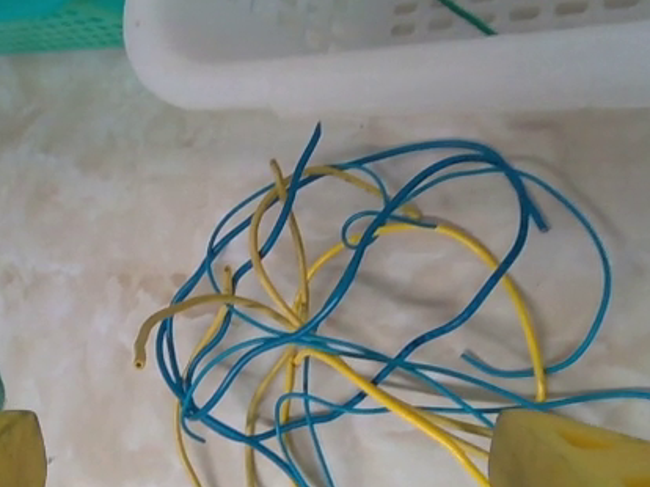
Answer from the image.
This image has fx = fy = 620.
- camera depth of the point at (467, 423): 9 inches
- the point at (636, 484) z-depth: 3 inches
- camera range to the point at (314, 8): 9 inches
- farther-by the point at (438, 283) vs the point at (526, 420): 6 inches
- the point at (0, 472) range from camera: 3 inches
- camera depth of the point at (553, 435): 3 inches
